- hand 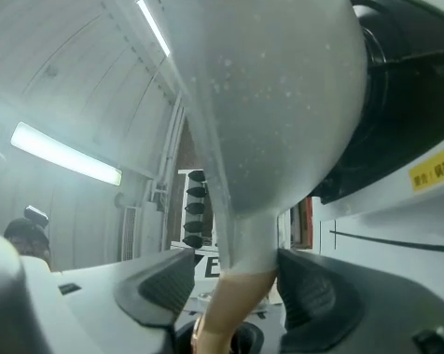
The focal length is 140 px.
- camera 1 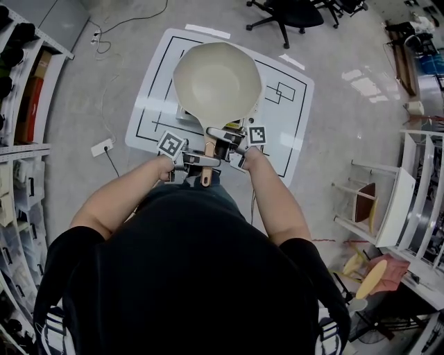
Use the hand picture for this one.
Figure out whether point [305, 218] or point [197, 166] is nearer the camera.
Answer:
Point [305, 218], it seems.
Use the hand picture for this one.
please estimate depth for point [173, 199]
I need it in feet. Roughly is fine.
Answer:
It's 8 ft away.
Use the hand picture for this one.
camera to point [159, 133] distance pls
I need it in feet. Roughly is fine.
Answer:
Point [159, 133] sits about 9 ft away.
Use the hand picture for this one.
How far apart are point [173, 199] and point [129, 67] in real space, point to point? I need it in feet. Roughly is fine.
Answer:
I'd say 8 ft.
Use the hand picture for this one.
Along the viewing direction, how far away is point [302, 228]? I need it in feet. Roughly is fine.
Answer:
6 ft from the camera.
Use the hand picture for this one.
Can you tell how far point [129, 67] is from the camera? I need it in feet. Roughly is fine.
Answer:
6 ft, roughly.
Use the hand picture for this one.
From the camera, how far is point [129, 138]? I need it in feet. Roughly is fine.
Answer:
6 ft.
